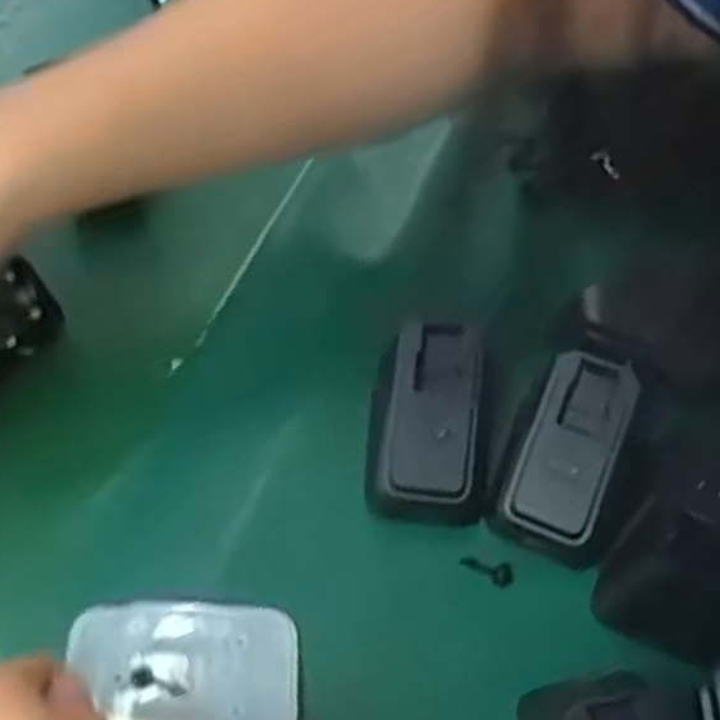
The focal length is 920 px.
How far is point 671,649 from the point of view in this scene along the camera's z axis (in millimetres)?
302

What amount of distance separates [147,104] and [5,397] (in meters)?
0.158

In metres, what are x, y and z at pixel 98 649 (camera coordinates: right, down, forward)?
(-0.079, 0.087, 0.295)

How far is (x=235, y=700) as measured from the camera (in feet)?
0.963

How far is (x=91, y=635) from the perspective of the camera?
0.297m

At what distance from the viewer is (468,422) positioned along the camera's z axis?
316 millimetres

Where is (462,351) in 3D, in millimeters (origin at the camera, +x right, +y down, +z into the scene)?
(37, -4, 324)

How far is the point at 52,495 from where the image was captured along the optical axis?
385mm

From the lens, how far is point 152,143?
10.65 inches

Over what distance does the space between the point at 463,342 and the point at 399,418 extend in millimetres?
36

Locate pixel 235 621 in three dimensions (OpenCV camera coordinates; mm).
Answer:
(-39, 82, 306)

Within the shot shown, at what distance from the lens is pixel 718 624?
29.7 centimetres

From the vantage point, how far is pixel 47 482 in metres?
0.385

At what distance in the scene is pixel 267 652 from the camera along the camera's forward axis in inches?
11.92

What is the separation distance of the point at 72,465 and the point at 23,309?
2.71 inches
